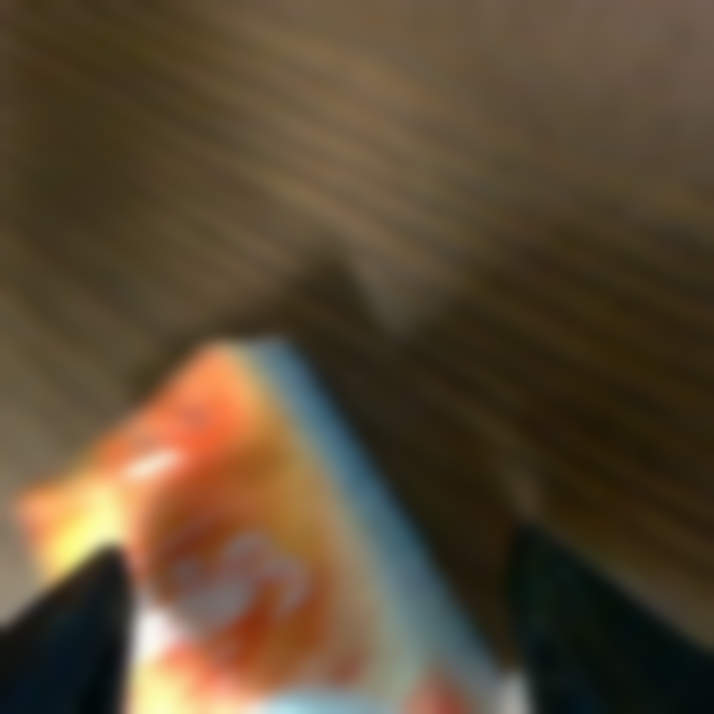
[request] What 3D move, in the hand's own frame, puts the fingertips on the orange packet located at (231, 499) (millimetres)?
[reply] 10 left / 12 up / 6 forward
